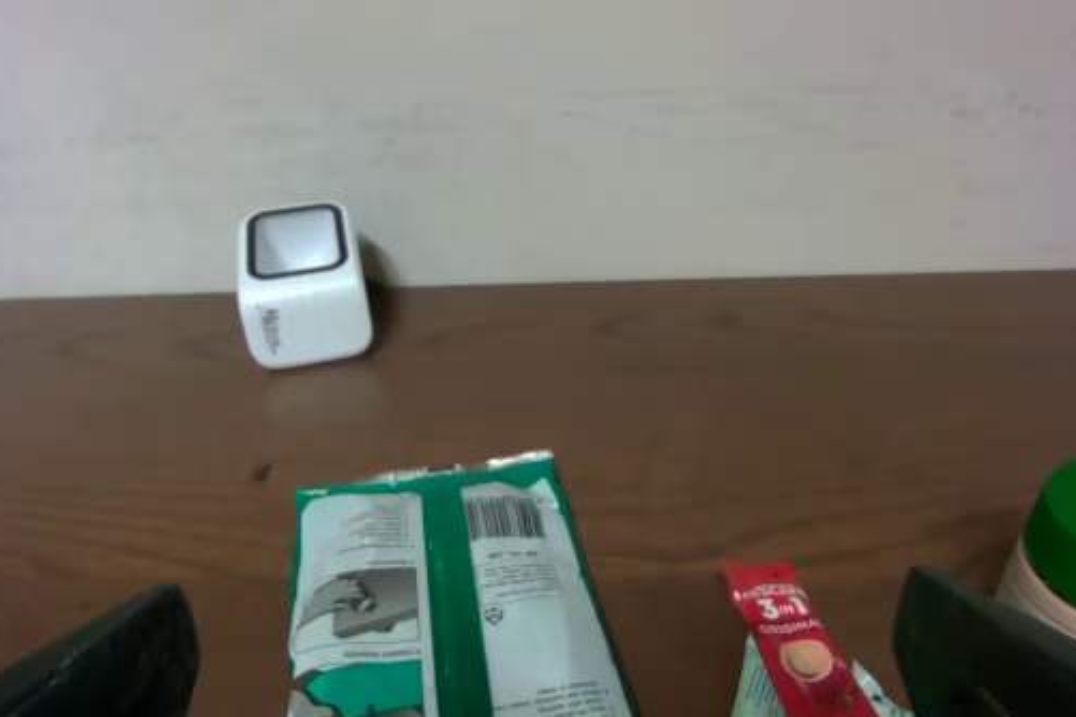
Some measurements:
> Looking at the white barcode scanner at (301,282), how wide is it? Answer in a sentence.
I'd say 8.5 cm.
